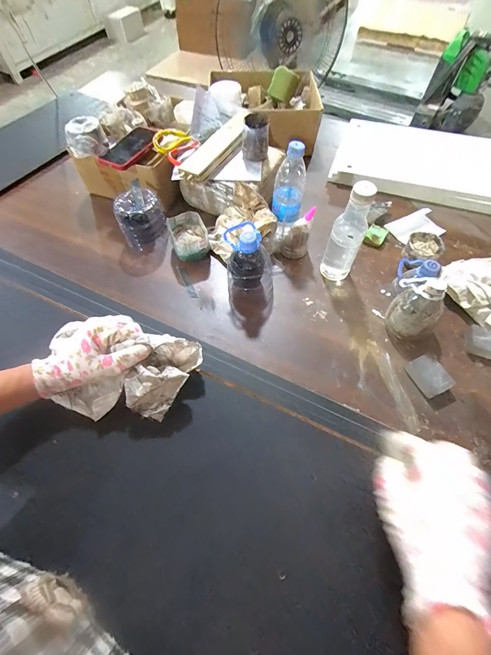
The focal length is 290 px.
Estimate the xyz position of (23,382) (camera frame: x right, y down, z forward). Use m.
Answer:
(-0.254, 0.063, 0.335)

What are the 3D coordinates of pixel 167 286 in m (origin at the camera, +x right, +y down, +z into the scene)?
(-0.176, -0.093, 0.656)

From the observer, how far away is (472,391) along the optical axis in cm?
52.7

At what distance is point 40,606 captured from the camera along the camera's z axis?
0.209 meters

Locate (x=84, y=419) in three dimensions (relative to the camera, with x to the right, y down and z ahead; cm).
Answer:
(-20.2, 11.6, 36.8)

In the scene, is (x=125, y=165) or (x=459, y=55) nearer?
(x=125, y=165)

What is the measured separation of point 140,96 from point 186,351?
0.824 meters

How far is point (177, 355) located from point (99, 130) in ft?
2.037

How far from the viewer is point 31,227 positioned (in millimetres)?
753

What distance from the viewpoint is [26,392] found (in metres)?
0.338

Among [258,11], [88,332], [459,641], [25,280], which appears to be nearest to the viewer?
[459,641]

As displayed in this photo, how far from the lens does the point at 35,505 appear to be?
0.325m

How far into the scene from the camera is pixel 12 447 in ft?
1.134

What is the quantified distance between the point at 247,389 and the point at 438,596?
252 millimetres

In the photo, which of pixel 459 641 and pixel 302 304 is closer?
pixel 459 641

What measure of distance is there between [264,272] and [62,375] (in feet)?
1.382

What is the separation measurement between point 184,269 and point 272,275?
0.676 ft

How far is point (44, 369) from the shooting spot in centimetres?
34.5

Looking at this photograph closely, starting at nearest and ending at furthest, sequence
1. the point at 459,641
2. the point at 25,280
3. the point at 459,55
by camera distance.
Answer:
the point at 459,641 → the point at 25,280 → the point at 459,55

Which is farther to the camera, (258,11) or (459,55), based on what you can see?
(459,55)

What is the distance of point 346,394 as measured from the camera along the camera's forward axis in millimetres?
535

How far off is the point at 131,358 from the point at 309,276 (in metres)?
0.451

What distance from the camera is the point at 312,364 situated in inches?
22.03
